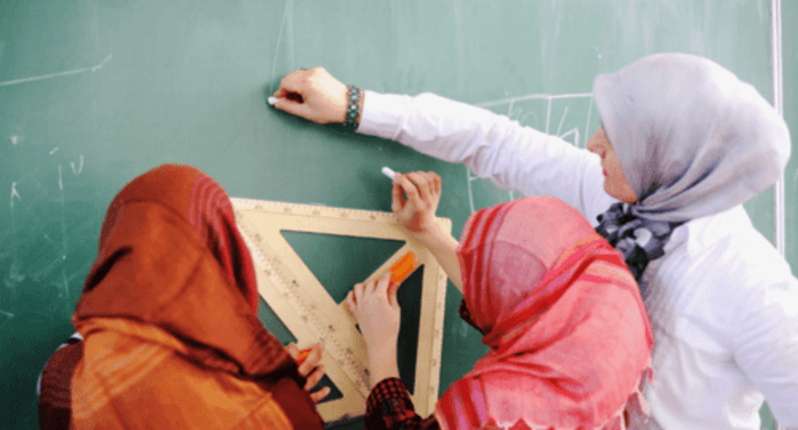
The point at x=1, y=317 closer than 0.45 m to the lens? Write 1 for yes and 0 for no. Answer: 0
which of the white sleeve near x=489, y=148 and the black patterned scarf knot near x=634, y=236 does the camera see from farther away Answer: The white sleeve
What is the direct line distance between the checkered cuff near x=388, y=395 and the black patterned scarf knot near x=634, y=236 in m? Answer: 0.430 m
In this picture, how far from the camera is the point at x=763, y=154 in m? Answer: 0.683 m
Between the white sleeve near x=489, y=148 and the triangular ruler near x=333, y=315, how far is it in m? Answer: 0.401 m
Measure the straight-line distance from the point at x=280, y=302 to the point at x=763, y=154. Answer in m. Answer: 0.715 m
How distant is the point at x=1, y=317 from the point at x=641, y=247 in m? Answer: 0.867 m
